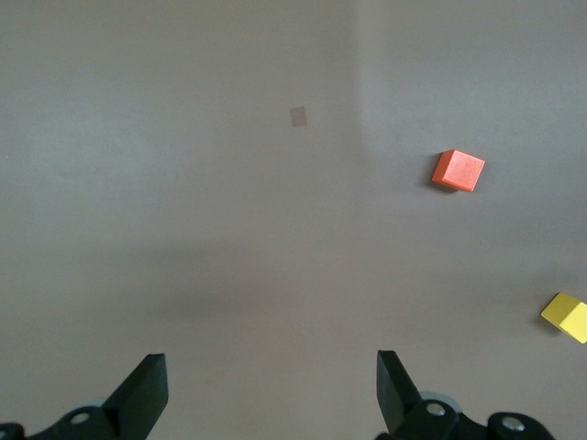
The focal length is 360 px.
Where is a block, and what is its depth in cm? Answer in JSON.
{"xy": [459, 169], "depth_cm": 51.6}
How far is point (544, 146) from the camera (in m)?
0.55
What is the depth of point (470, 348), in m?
0.60
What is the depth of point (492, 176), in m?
0.56
